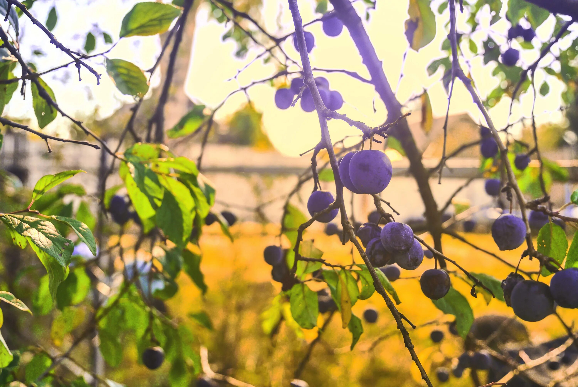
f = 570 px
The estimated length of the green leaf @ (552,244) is 3.5 cm.
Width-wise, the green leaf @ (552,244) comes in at 2.1 cm.
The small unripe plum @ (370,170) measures 2.6 cm across.
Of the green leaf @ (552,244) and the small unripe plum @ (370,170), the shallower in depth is the small unripe plum.
